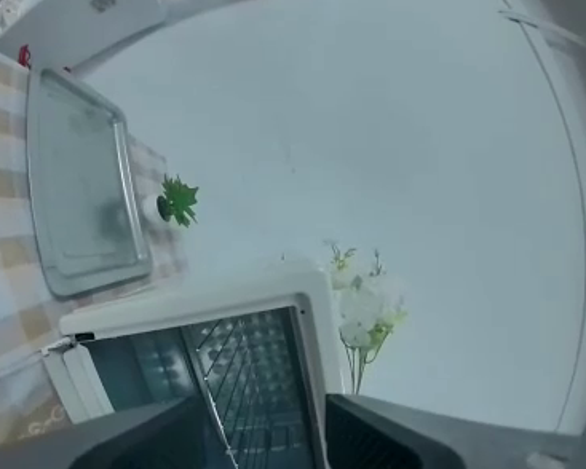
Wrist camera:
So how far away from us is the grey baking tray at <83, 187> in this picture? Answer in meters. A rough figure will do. 0.26 meters
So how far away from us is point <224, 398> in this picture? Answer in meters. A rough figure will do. 0.39 meters
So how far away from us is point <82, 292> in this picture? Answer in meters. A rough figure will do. 0.21 meters
